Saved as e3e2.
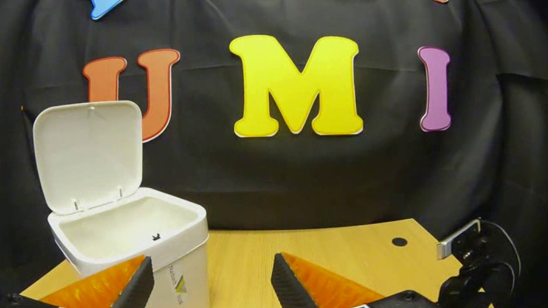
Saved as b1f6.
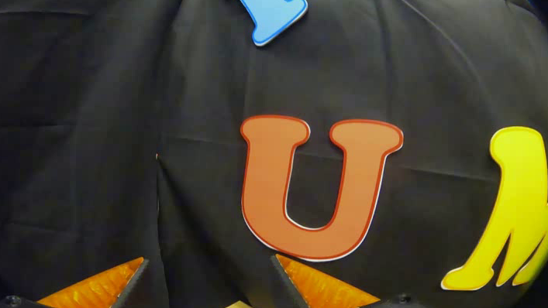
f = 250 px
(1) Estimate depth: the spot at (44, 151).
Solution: 42.4 centimetres
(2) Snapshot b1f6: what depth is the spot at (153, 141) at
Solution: 61.8 centimetres
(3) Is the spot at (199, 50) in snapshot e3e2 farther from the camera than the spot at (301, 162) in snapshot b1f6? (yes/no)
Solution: yes
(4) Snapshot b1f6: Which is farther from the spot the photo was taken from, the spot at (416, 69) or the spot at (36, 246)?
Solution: the spot at (36, 246)
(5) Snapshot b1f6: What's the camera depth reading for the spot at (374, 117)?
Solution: 36.5 centimetres
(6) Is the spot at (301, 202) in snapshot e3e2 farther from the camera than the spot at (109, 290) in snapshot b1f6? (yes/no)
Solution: yes
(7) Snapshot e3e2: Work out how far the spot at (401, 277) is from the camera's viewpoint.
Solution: 50.1 centimetres
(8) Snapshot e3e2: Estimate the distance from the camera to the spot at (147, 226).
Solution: 40.1 centimetres
